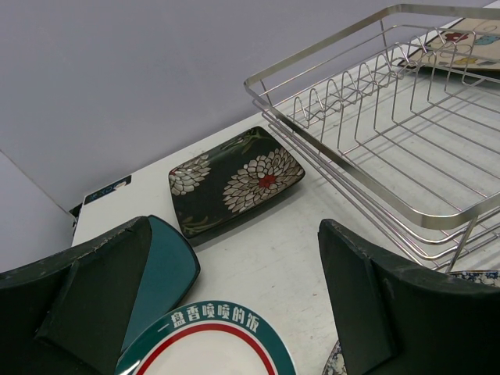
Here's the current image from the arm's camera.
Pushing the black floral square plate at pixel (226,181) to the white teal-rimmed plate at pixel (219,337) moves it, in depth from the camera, closer
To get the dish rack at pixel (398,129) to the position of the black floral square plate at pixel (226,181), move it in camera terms 260 mm to the left, 78 mm down and 43 mm forward.
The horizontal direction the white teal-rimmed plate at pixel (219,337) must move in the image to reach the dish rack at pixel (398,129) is right.
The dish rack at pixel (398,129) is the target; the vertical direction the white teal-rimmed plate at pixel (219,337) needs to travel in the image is up.
